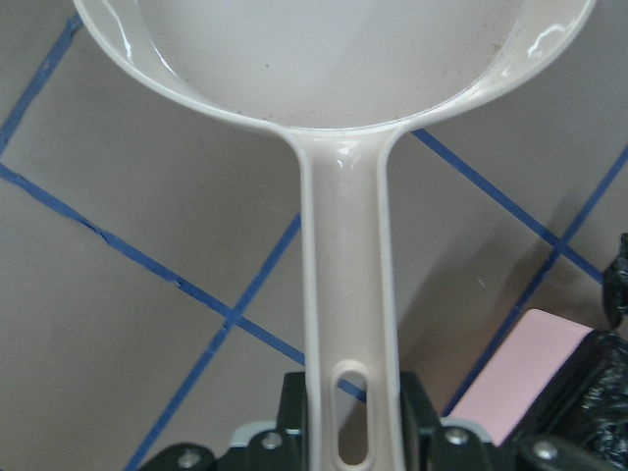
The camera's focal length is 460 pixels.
Is the separation between the spot at pixel x=216, y=130 and the camera under 9 inches?
1) No
2) Yes
1
depth check: the spot at pixel x=587, y=385 vs the spot at pixel x=388, y=293, which is farther
1) the spot at pixel x=388, y=293
2) the spot at pixel x=587, y=385
2
Find the depth of the spot at pixel x=232, y=362.
1) 27.5 inches
2) 16.4 inches
3) 9.8 inches
4) 5.9 inches
2
Tell me the distance from the viewpoint to the spot at pixel x=330, y=58.
1) 8.7 inches
2) 3.7 inches
3) 5.7 inches
4) 13.3 inches
1
Camera-to-spot at pixel x=451, y=428 range?
1) 2.4 inches
2) 4.4 inches
3) 8.2 inches
2
Please tell me the depth of the spot at pixel x=490, y=417 as seen from the camera.
1) 8.6 inches
2) 4.6 inches
3) 16.0 inches
3
